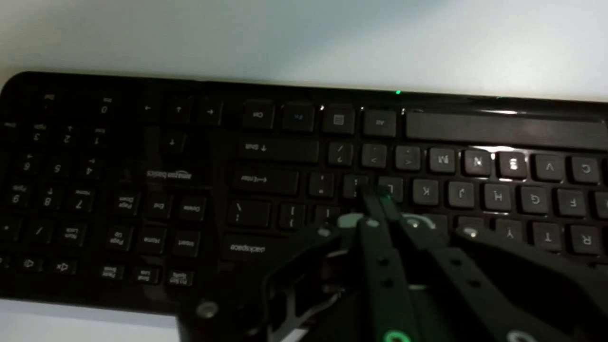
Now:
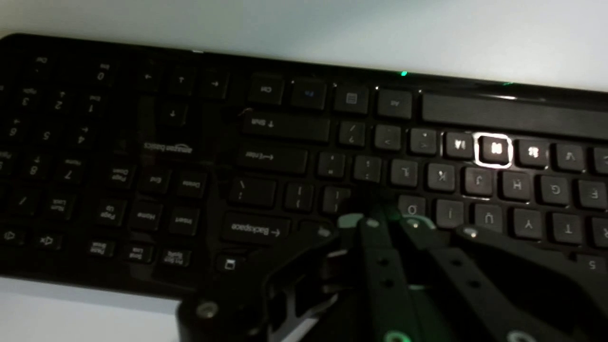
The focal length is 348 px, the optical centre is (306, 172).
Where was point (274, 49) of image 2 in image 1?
[265, 73]
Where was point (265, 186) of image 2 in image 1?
[260, 207]
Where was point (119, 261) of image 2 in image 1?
[133, 283]
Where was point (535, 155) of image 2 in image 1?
[514, 166]
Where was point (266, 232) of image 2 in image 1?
[262, 251]
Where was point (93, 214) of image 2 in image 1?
[103, 241]
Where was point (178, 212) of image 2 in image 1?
[181, 235]
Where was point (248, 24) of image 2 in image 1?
[239, 51]
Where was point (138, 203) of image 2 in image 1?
[144, 228]
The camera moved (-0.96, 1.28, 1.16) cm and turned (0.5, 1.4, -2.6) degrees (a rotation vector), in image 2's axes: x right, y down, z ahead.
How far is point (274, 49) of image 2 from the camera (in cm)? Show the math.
In image 1: (265, 73)
Lens distortion: small
Corrected for the turn = (265, 73) rotated by (-0.5, -1.4, 2.6) degrees = (261, 74)
Disparity in y = 74 - 49 = 25 px
Pixels from centre = 74 - 172 = -98 px
Depth = (focal length * move down - pixels from centre * move ahead) / disparity = (348 * 1.28 - (-98) * 1.16) / 25 = (445.44 - (-113.68)) / 25 = 559.12 / 25 = 22.4 cm
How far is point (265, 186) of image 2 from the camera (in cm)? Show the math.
In image 1: (260, 207)
Lens distortion: small
Corrected for the turn = (260, 207) rotated by (-0.5, -1.4, 2.6) degrees = (250, 208)
Disparity in y = 208 - 186 = 22 px
Pixels from centre = 208 - 172 = 36 px
Depth = (focal length * move down - pixels from centre * move ahead) / disparity = (348 * 1.28 - 36 * 1.16) / 22 = (445.44 - 41.76) / 22 = 403.68 / 22 = 18.3 cm
